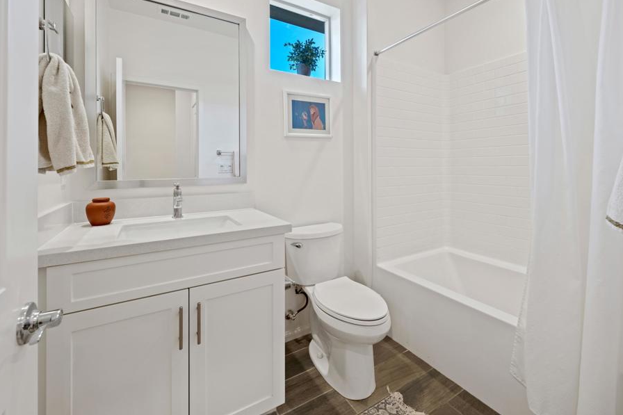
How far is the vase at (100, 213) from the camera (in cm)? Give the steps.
Edges: (85, 210), (115, 210)
Physical span ≈ 14.3 cm
Span in the image = 115 − 85 = 30 px
Focal length ≈ 280 px
Distance from the camera = focal length × physical span ÷ span in the image = 280 × 14.3 ÷ 30 = 133.5 cm
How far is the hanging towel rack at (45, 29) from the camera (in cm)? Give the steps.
Edges: (41, 18), (48, 58)
Physical span ≈ 12.2 cm
Span in the image = √((48 − 41)² + (58 − 18)²) = 41 px
Distance from the camera = focal length × physical span ÷ span in the image = 280 × 12.2 ÷ 41 = 83.3 cm
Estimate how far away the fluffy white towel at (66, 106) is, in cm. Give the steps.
Edges: (61, 57), (61, 174)
Physical span ≈ 35.2 cm
Span in the image = 174 − 57 = 117 px
Distance from the camera = focal length × physical span ÷ span in the image = 280 × 35.2 ÷ 117 = 84.2 cm
